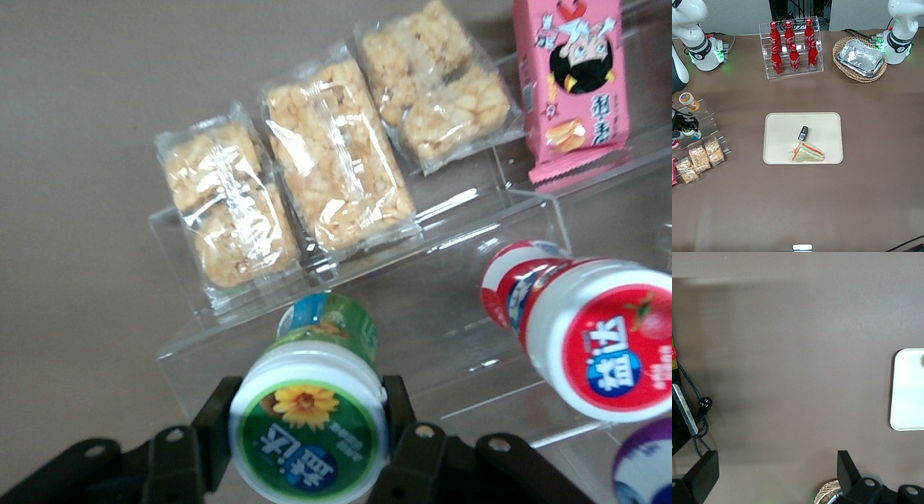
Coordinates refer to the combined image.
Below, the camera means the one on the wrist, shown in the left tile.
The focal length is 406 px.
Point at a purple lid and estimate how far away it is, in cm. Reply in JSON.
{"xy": [647, 473], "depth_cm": 14.6}
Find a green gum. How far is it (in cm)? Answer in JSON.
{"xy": [307, 420], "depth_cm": 13.0}
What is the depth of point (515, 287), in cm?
17.5
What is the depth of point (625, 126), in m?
0.224
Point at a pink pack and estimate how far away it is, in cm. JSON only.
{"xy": [572, 75], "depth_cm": 21.8}
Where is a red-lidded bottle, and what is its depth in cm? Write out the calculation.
Pixel: (614, 342)
Edges: (576, 259), (576, 409)
Size in pixels = 409 - 259 = 150 px
Physical size ≈ 5.3 cm
Distance from the camera = focal length · physical size / size in pixels = 406 · 5.3 / 150 = 14.3 cm
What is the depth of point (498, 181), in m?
0.289
